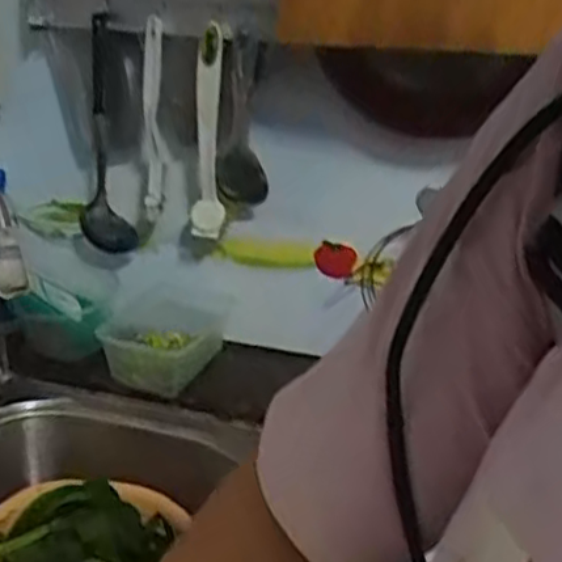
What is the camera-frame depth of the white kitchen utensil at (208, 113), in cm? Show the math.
Edge pixels: (209, 23), (209, 239)
True size across the view ≈ 27.6 cm
Apparent size = 239 − 23 = 216 px
Focal length ≈ 810 px
Distance = focal length × true size / apparent size = 810 × 27.6 / 216 = 103.5 cm
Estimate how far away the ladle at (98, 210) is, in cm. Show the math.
Edge pixels: (92, 15), (125, 252)
True size across the view ≈ 32.5 cm
Apparent size = √((125 − 92)² + (252 − 15)²) = 239 px
Distance = focal length × true size / apparent size = 810 × 32.5 / 239 = 110.1 cm
